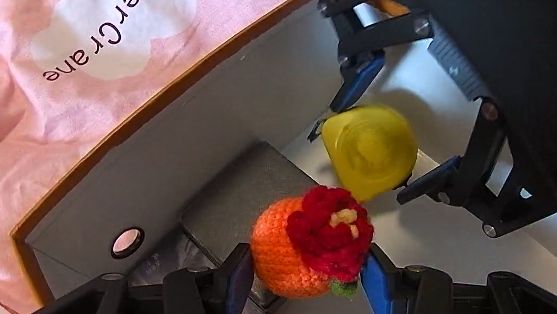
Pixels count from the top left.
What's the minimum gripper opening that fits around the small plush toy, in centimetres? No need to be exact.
About 4 centimetres
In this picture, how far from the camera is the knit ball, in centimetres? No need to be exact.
About 13 centimetres
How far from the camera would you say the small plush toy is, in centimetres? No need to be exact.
About 13 centimetres
